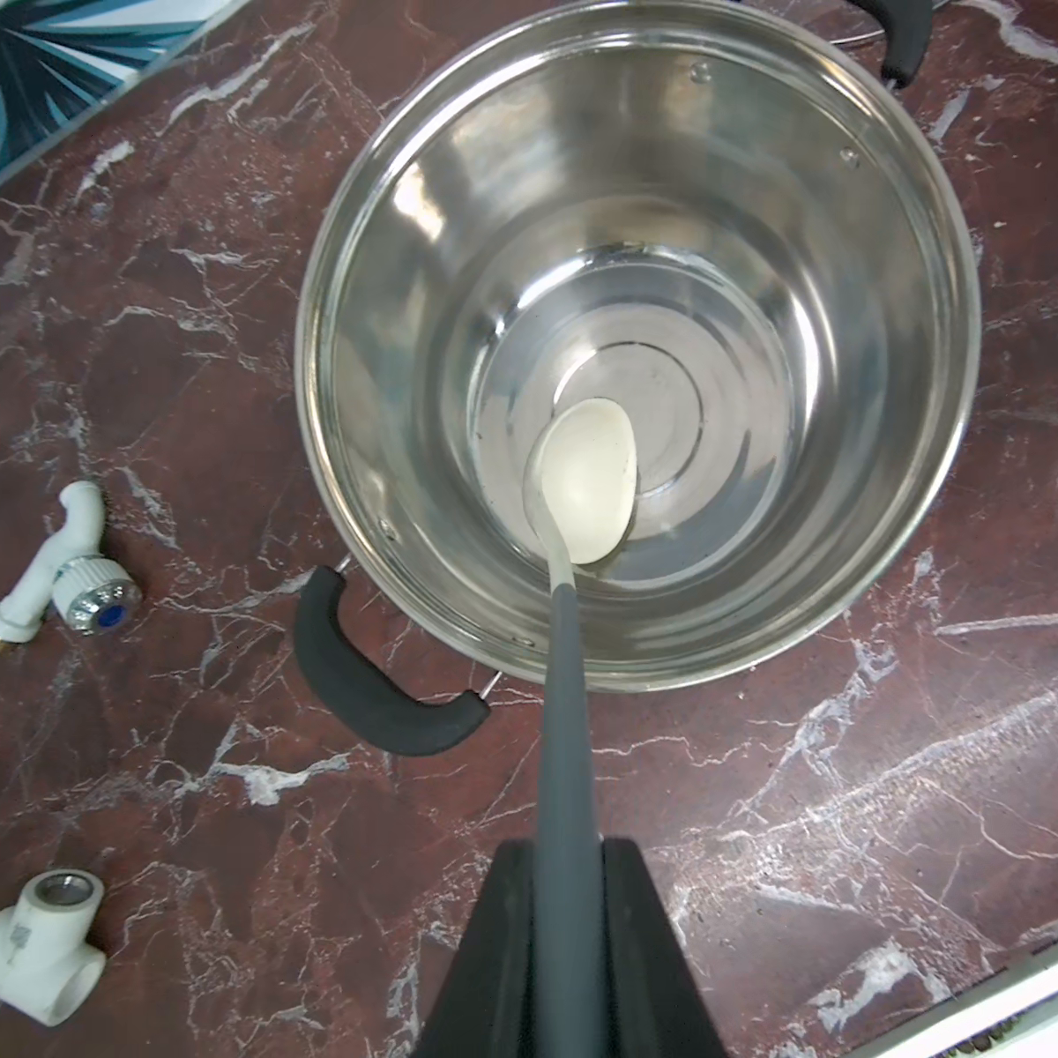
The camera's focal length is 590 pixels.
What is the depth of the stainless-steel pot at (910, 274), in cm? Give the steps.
Physical size ≈ 25.8 cm
Edge pixels: (294, 346), (979, 346)
Size in the image = 979 - 294 = 685 px
Distance from the camera = focal length · physical size / size in the image = 590 · 25.8 / 685 = 22.2 cm
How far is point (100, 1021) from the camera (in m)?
0.348
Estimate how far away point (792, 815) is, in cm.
30.6
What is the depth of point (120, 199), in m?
0.416
